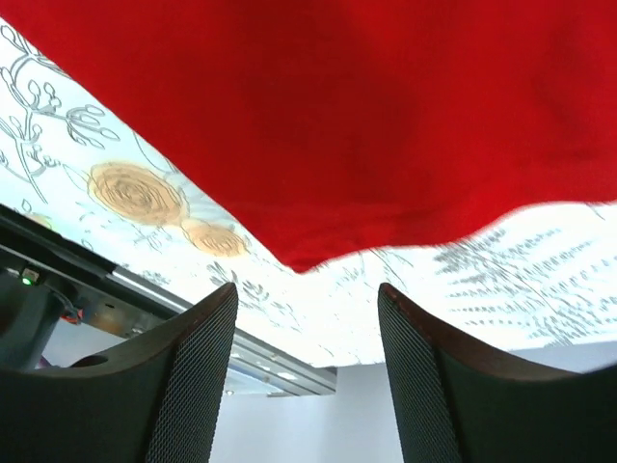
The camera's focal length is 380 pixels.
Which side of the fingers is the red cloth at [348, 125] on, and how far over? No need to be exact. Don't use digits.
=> thirteen millimetres right
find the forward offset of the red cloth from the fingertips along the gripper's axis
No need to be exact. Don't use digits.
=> eighteen millimetres
